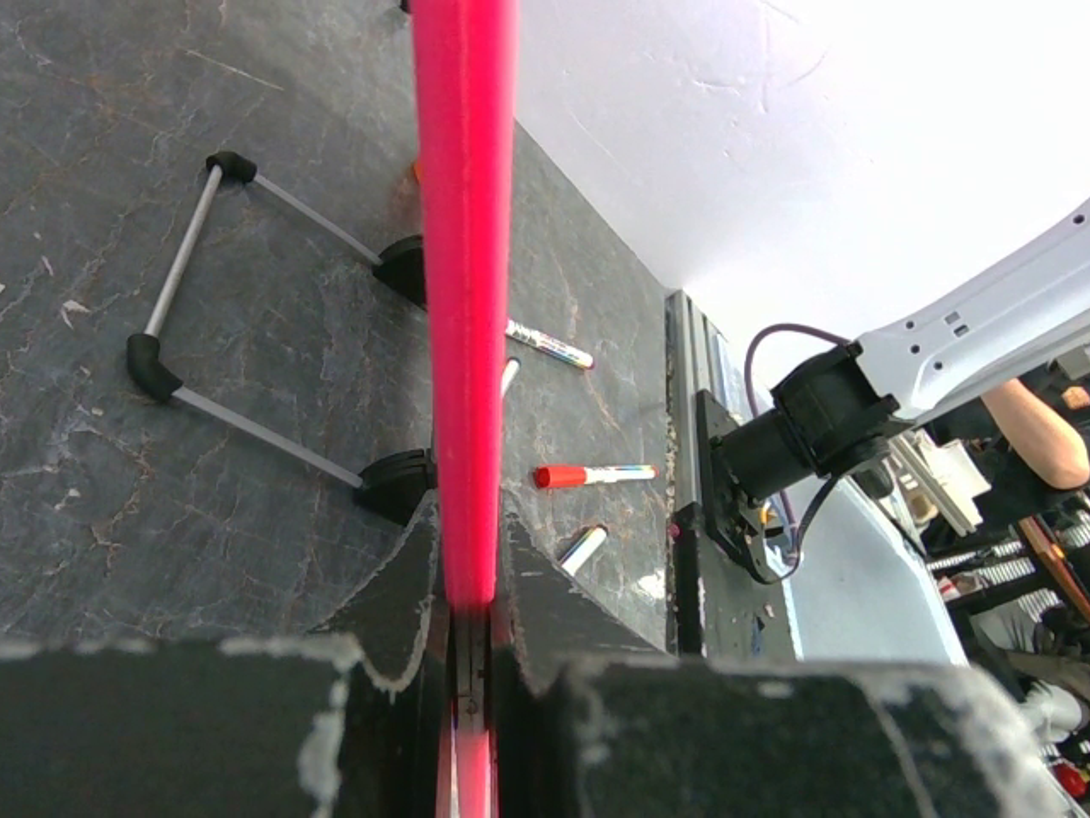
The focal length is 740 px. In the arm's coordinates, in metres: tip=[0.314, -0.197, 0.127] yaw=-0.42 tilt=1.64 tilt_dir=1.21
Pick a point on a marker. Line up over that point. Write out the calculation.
Marker: pixel (554, 476)
Spot straight below the gripper: (200, 699)
Offset right in the image: about 0.165 m
Offset up in the image: about 0.175 m
Image right, in the arm's axes = (cos(yaw), sin(yaw)) = (cos(-0.42), sin(-0.42)) = (0.913, -0.408)
Image up, in the arm's axes = (-sin(yaw), cos(yaw)) = (0.408, 0.913)
Move = offset right * image right + offset up * image up = 0.165 * (0.913, -0.408) + 0.175 * (0.408, 0.913) = (0.222, 0.092) m
Goal = tip + move = (0.314, -0.197) + (0.222, 0.092) = (0.536, -0.105) m
Distance to move = sqrt(0.222^2 + 0.092^2) = 0.240 m
Lined up before the move (within 0.02 m)? 0.240 >= 0.02, so no
